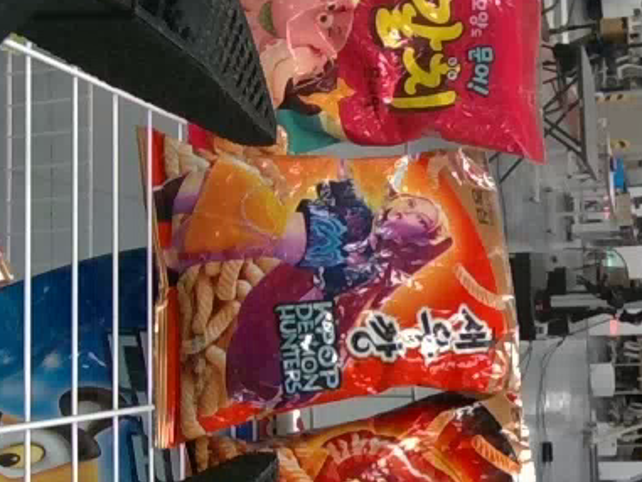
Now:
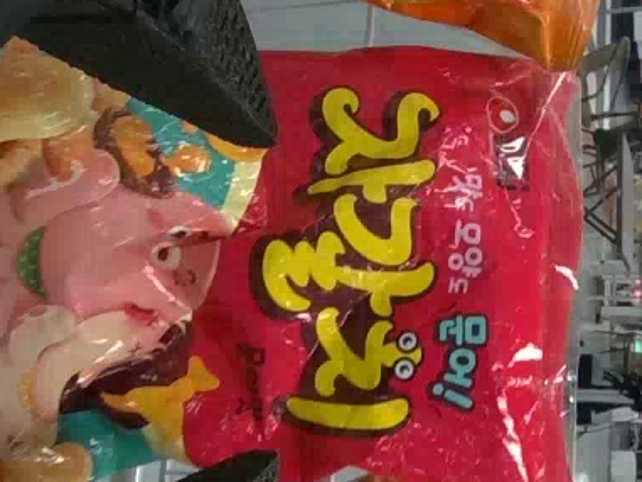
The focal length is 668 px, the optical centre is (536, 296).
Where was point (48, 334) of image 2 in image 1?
[278, 54]
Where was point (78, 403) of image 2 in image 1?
[284, 101]
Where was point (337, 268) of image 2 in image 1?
[413, 24]
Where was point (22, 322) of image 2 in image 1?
[266, 49]
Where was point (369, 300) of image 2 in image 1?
[429, 43]
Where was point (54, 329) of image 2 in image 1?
[281, 51]
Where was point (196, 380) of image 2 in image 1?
[342, 90]
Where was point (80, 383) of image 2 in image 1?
[292, 82]
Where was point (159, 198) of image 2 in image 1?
out of view
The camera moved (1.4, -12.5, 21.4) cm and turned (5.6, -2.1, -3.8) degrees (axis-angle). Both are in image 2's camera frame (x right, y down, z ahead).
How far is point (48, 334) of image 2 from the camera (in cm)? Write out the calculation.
Match in image 1: (278, 54)
Lens distortion: too large to triangulate
Estimated depth ≈ 19.2 cm
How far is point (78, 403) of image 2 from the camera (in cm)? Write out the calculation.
Match in image 1: (284, 101)
Lens distortion: too large to triangulate
Estimated depth ≈ 21.2 cm
